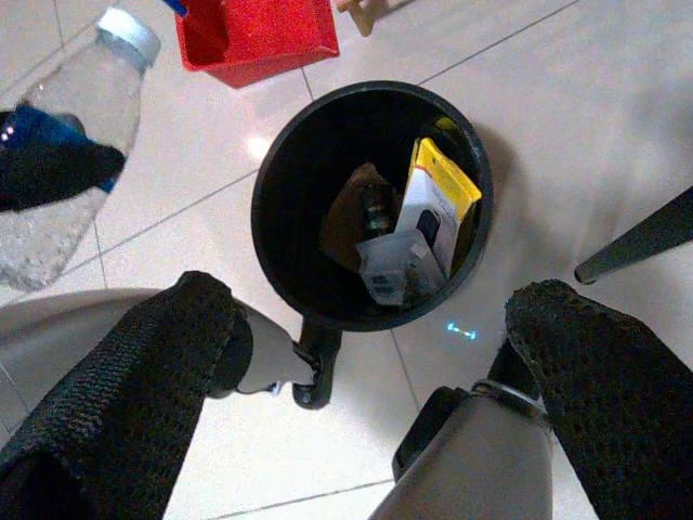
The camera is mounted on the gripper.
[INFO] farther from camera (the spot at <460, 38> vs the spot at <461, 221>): The spot at <460, 38>.
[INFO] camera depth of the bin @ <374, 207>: 58.8 cm.
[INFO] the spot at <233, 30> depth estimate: 77.8 cm.
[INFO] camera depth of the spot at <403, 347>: 62.9 cm.
